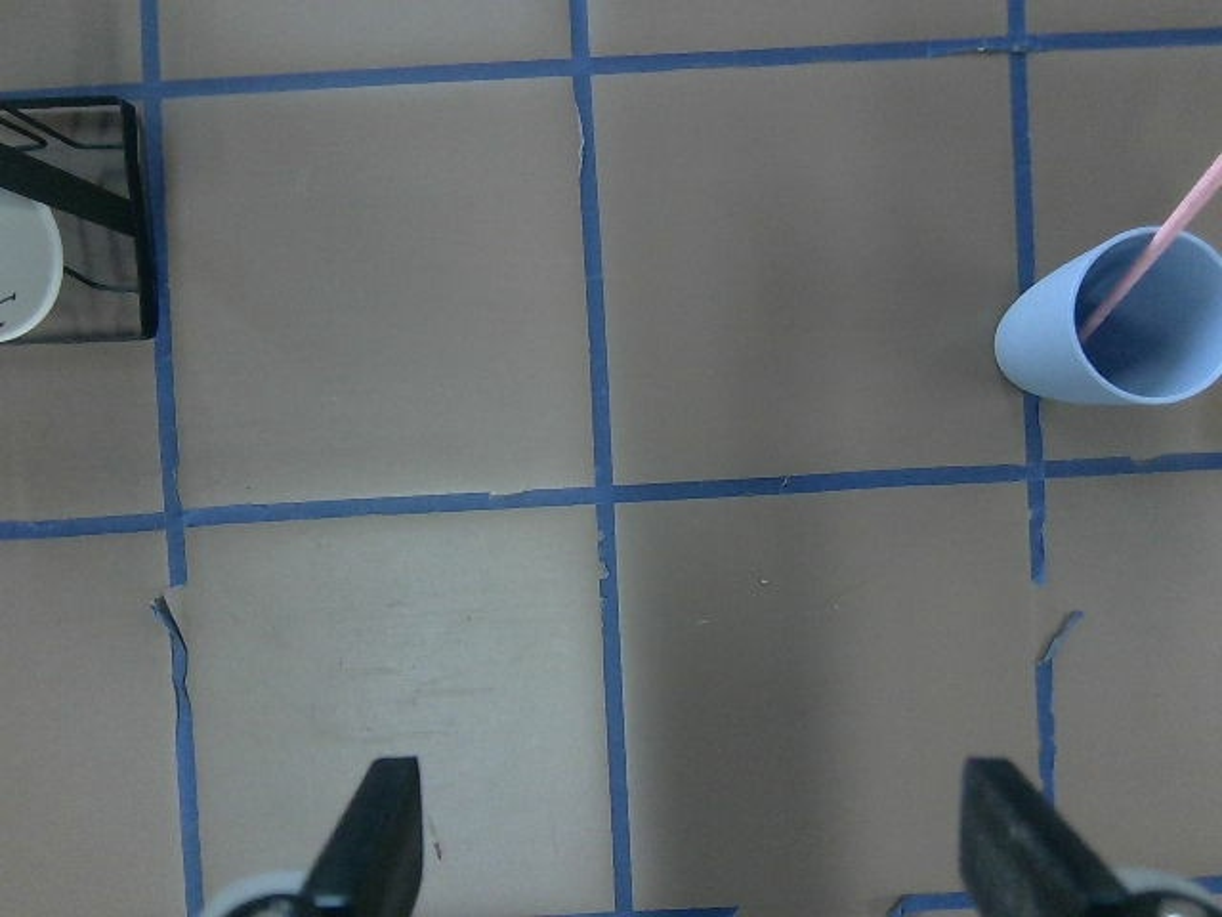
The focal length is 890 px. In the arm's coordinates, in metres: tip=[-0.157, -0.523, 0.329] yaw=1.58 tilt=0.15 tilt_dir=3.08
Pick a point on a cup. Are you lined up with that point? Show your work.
Cup: pixel (1156, 352)
Spot straight below the gripper: (638, 588)
Gap right in the image ≈ 0.256 m
Gap up in the image ≈ 0.118 m
Image right, in the arm's axes = (cos(yaw), sin(yaw)) = (cos(1.58), sin(1.58)) = (-0.009, 1.000)
Image up, in the arm's axes = (-sin(yaw), cos(yaw)) = (-1.000, -0.009)
Move = gap right × image right + gap up × image up = 0.256 × (-0.009, 1.000) + 0.118 × (-1.000, -0.009) = (-0.120, 0.255) m
New position = tip + move = (-0.157, -0.523) + (-0.120, 0.255) = (-0.277, -0.268) m
Length of the move = √((-0.120)² + 0.255²) = 0.282 m
Lined up (within 0.02 m)? 0.282 ≥ 0.02, so no
